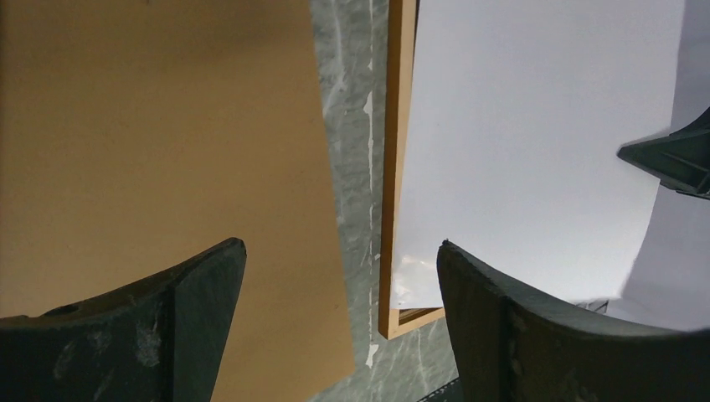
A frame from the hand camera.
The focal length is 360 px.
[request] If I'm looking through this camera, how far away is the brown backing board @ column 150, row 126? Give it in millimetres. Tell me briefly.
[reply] Depth: 252 mm.
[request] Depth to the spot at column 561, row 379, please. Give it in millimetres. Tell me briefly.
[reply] 61 mm from the camera.
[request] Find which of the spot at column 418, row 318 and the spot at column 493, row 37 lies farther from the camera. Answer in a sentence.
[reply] The spot at column 418, row 318 is more distant.
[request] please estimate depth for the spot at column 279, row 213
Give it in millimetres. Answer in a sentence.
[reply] The camera is 323 mm from the spot at column 279, row 213.
